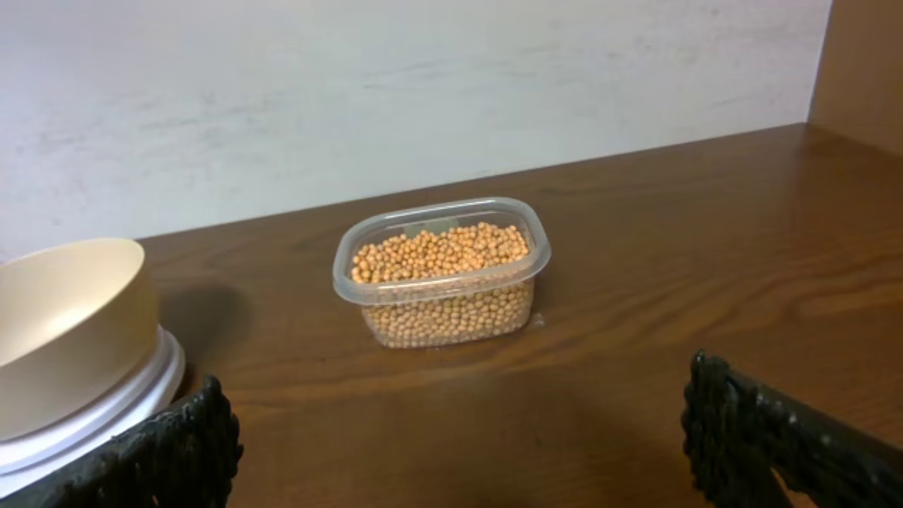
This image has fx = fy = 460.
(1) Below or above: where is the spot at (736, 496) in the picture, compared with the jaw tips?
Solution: Below.
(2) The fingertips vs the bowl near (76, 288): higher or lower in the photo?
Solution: Lower.
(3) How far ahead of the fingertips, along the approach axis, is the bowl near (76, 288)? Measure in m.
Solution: 0.251m.
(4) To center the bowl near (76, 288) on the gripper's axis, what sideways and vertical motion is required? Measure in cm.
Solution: Left 30.5cm, down 11.0cm.
